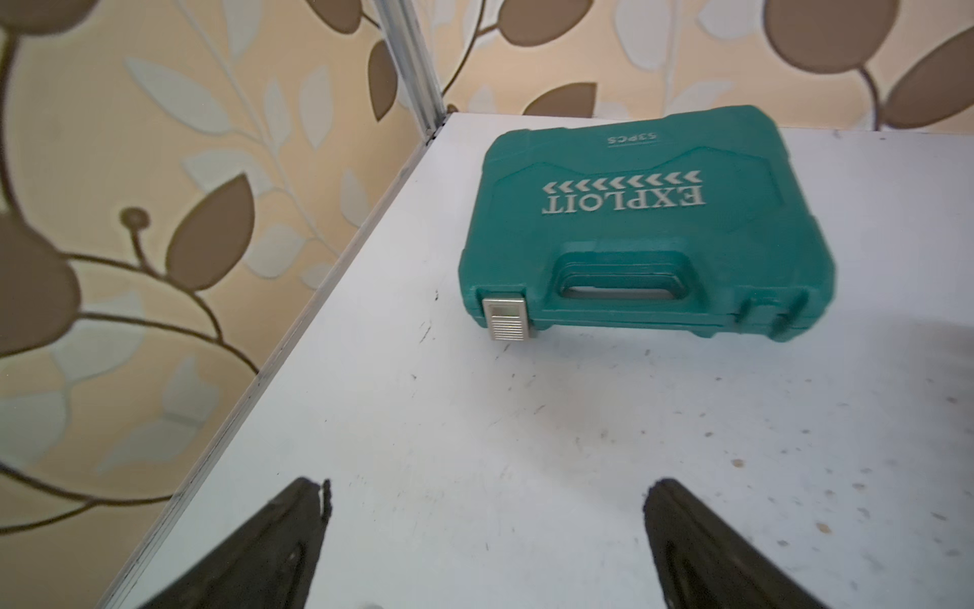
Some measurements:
> Hey, is the teal tool case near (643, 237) within 40 cm of your fingertips right now? Answer in JSON.
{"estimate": true}
